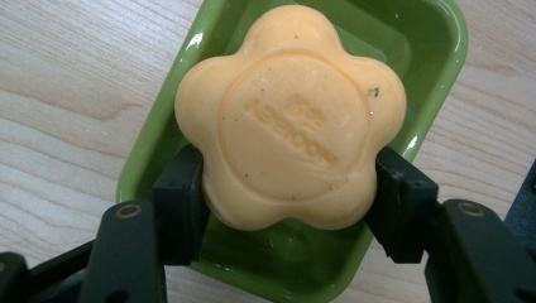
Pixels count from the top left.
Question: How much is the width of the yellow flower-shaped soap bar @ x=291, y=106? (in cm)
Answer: 6.1 centimeters.

